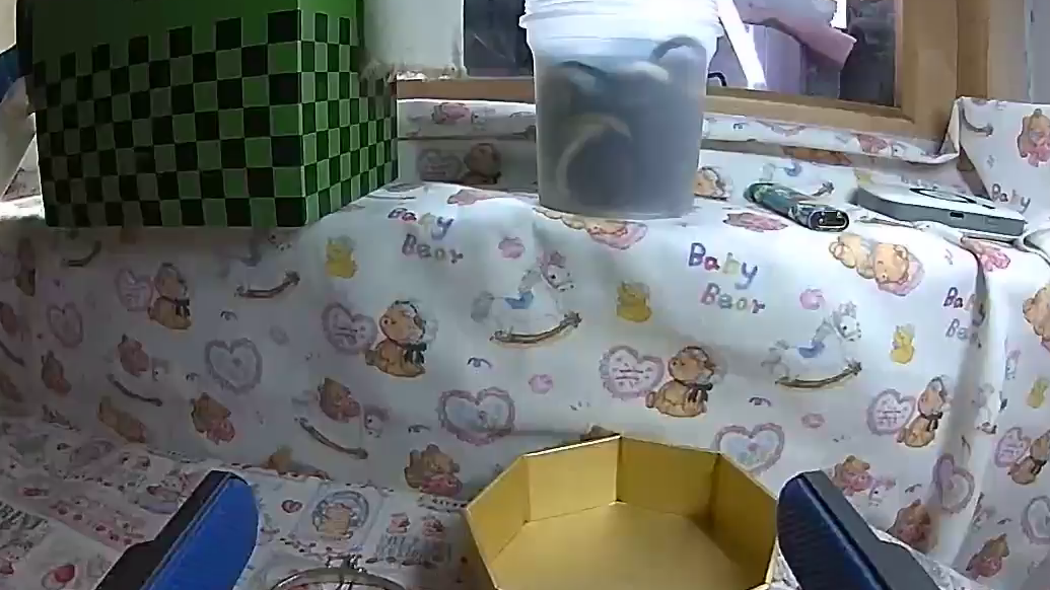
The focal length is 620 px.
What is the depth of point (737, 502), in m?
0.251
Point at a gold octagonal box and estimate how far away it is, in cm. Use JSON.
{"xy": [623, 561], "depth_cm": 25.2}
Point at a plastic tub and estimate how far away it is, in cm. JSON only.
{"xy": [623, 53], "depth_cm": 25.0}
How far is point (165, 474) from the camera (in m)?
0.293
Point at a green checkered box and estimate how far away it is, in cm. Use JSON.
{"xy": [195, 85], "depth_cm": 23.6}
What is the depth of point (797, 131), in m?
0.345
